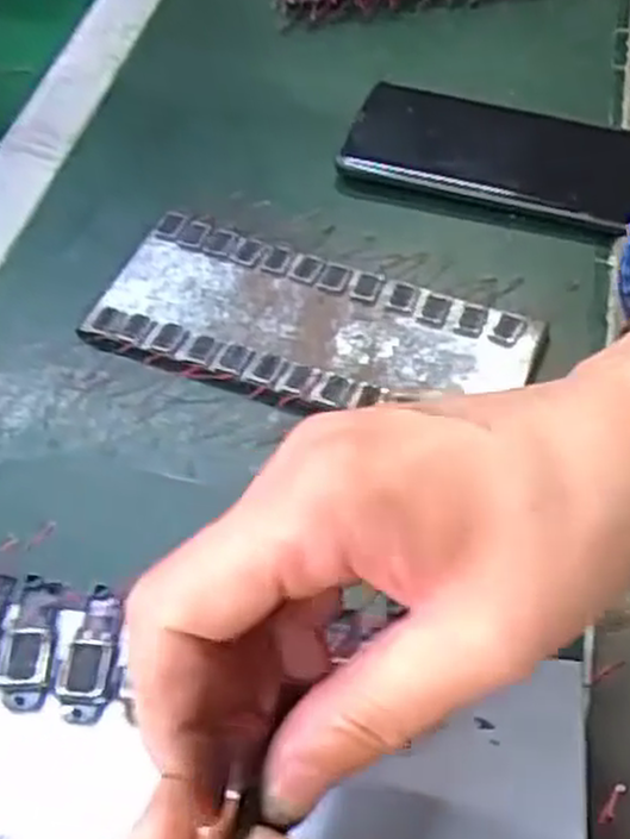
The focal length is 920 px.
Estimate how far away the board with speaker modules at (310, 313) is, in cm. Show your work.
Edge pixels: (124, 266), (523, 384)
Physical size ≈ 19.1 cm
Apparent size = √((523 - 124)² + (384 - 266)²) = 416 px
Depth = focal length × physical size / apparent size = 920 × 19.1 / 416 = 42.2 cm
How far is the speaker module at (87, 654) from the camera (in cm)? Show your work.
Edge pixels: (98, 585), (83, 724)
Physical size ≈ 4.1 cm
Apparent size = √((98 - 83)² + (724 - 585)²) = 140 px
Depth = focal length × physical size / apparent size = 920 × 4.1 / 140 = 26.9 cm
